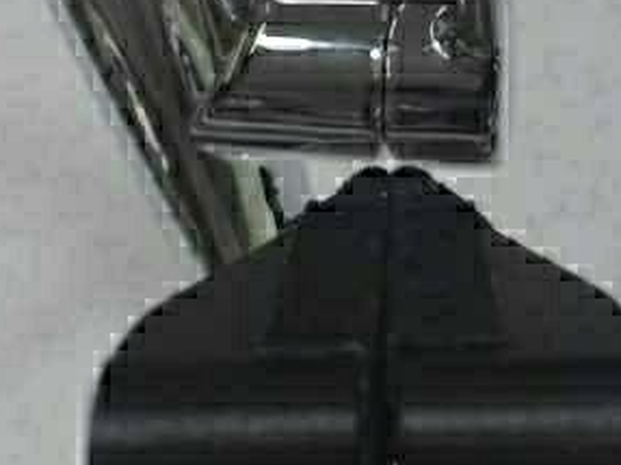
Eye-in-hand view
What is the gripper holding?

Nothing

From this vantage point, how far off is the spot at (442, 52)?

15.4 cm

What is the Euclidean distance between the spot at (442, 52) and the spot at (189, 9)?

2.8 cm

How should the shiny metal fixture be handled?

Gently, to avoid scratching it

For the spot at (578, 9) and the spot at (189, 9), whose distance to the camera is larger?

the spot at (578, 9)

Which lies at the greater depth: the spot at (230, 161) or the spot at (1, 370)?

the spot at (1, 370)

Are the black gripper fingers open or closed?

Closed, tips together

